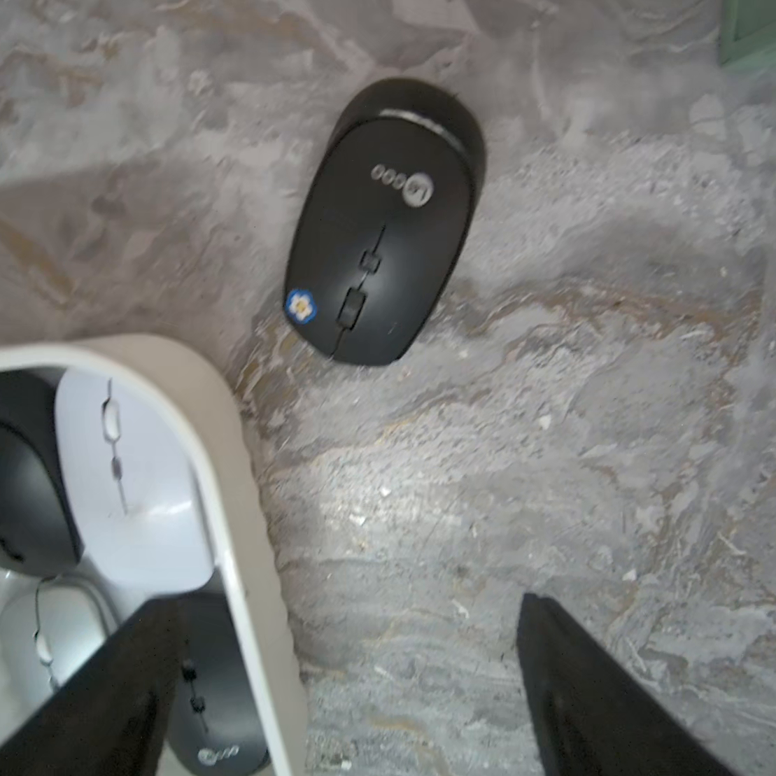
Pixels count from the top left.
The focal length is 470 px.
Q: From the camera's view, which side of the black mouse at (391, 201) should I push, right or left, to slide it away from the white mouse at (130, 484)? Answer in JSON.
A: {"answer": "left"}
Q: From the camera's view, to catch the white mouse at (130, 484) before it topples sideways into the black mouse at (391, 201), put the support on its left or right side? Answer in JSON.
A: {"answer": "right"}
